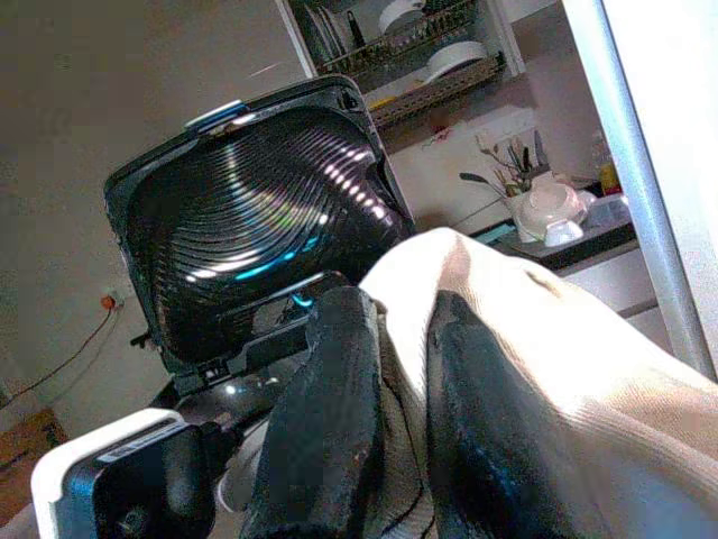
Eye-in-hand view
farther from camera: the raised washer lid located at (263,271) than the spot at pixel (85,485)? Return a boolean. true
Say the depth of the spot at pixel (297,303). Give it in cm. 72.7 cm.
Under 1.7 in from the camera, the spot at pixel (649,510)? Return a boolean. false
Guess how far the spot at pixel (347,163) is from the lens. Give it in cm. Its depth is about 67.0 cm.
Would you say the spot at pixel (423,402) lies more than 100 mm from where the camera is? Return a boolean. false
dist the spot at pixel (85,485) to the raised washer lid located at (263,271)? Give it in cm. Somewhere around 58.2 cm.
